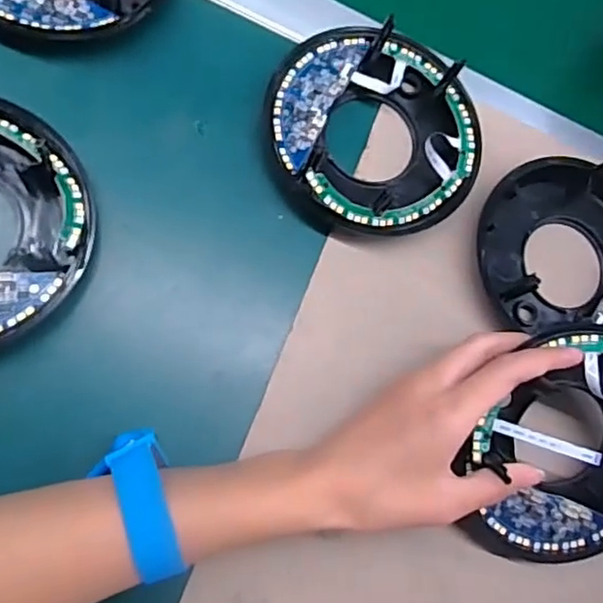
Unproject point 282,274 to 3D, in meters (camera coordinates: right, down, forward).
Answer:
(-0.009, -0.016, 0.351)

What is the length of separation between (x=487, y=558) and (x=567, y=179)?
0.239m

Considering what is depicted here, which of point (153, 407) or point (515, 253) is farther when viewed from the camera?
point (515, 253)

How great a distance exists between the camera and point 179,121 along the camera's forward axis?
0.361 metres

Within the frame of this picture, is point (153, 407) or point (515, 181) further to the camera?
point (515, 181)

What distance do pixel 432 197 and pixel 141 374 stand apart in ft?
0.626

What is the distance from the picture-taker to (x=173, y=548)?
0.880ft

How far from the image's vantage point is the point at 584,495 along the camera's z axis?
13.56 inches

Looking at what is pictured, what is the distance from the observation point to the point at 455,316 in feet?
1.158

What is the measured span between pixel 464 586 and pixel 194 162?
0.909 feet

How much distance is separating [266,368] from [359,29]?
21.3cm

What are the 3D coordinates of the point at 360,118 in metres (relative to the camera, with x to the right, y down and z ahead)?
(0.037, -0.113, 0.379)

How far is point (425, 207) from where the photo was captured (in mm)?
360

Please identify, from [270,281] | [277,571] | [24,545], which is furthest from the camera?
[270,281]

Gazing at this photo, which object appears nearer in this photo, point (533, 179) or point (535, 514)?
point (535, 514)

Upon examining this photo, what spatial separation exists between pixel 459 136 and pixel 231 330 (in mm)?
181

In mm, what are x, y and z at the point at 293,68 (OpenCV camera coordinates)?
(-4, -137, 363)

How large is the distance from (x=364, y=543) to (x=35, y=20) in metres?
0.328

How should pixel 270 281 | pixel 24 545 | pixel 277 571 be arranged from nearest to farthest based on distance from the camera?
pixel 24 545
pixel 277 571
pixel 270 281

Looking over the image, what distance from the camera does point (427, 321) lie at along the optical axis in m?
0.352

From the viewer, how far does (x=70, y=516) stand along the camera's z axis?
299mm

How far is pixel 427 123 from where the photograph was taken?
382 mm

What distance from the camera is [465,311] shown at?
35.5cm
